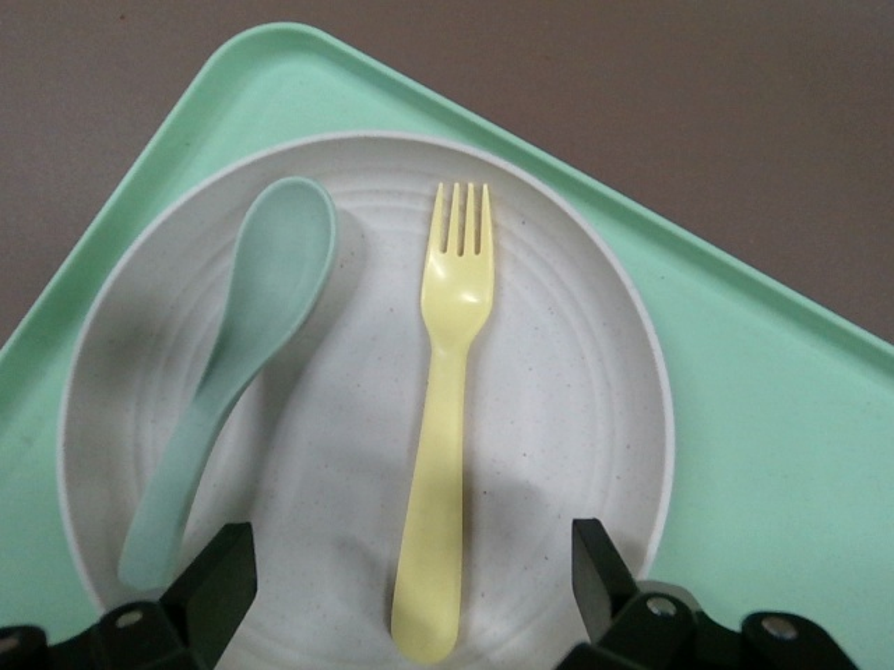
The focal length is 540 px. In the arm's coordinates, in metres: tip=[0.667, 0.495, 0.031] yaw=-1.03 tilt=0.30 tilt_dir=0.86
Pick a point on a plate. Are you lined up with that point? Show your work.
Plate: at (569, 418)
Where the gripper would land: (420, 526)
Offset right in the picture: about 0.050 m
Offset up in the picture: about 0.034 m
Picture right, in the arm's axes = (cos(yaw), sin(yaw)) = (cos(-1.03), sin(-1.03)) = (0.515, -0.857)
Picture up, in the arm's axes = (-sin(yaw), cos(yaw)) = (0.857, 0.515)
Move = offset right * picture right + offset up * picture up = 0.050 * (0.515, -0.857) + 0.034 * (0.857, 0.515) = (0.055, -0.025) m
New position = tip + move = (0.667, 0.495) + (0.055, -0.025) = (0.722, 0.470) m
Distance to move = sqrt(0.055^2 + (-0.025)^2) = 0.060 m
Lined up (within 0.02 m)? 0.060 >= 0.02, so no
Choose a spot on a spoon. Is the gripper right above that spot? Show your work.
Spoon: at (287, 236)
Where the gripper would land: (420, 526)
Offset right in the picture: about -0.045 m
Offset up in the picture: about 0.097 m
Picture right, in the arm's axes = (cos(yaw), sin(yaw)) = (cos(-1.03), sin(-1.03)) = (0.515, -0.857)
Picture up, in the arm's axes = (-sin(yaw), cos(yaw)) = (0.857, 0.515)
Move = offset right * picture right + offset up * picture up = -0.045 * (0.515, -0.857) + 0.097 * (0.857, 0.515) = (0.060, 0.089) m
New position = tip + move = (0.667, 0.495) + (0.060, 0.089) = (0.727, 0.584) m
Distance to move = sqrt(0.060^2 + 0.089^2) = 0.107 m
Lined up (within 0.02 m)? 0.107 >= 0.02, so no
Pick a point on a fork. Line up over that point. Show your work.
Fork: at (457, 278)
Where the gripper would land: (420, 526)
Offset right in the picture: about 0.013 m
Offset up in the picture: about 0.082 m
Picture right, in the arm's axes = (cos(yaw), sin(yaw)) = (cos(-1.03), sin(-1.03)) = (0.515, -0.857)
Picture up, in the arm's axes = (-sin(yaw), cos(yaw)) = (0.857, 0.515)
Move = offset right * picture right + offset up * picture up = 0.013 * (0.515, -0.857) + 0.082 * (0.857, 0.515) = (0.077, 0.031) m
New position = tip + move = (0.667, 0.495) + (0.077, 0.031) = (0.744, 0.526) m
Distance to move = sqrt(0.077^2 + 0.031^2) = 0.083 m
Lined up before the move (within 0.02 m)? 0.083 >= 0.02, so no
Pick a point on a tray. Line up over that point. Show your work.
Tray: at (784, 390)
Where the gripper would land: (420, 526)
Offset right in the picture: about 0.124 m
Offset up in the picture: about 0.042 m
Picture right, in the arm's axes = (cos(yaw), sin(yaw)) = (cos(-1.03), sin(-1.03)) = (0.515, -0.857)
Picture up, in the arm's axes = (-sin(yaw), cos(yaw)) = (0.857, 0.515)
Move = offset right * picture right + offset up * picture up = 0.124 * (0.515, -0.857) + 0.042 * (0.857, 0.515) = (0.100, -0.085) m
New position = tip + move = (0.667, 0.495) + (0.100, -0.085) = (0.767, 0.410) m
Distance to move = sqrt(0.100^2 + (-0.085)^2) = 0.131 m
Lined up before the move (within 0.02 m)? 0.131 >= 0.02, so no
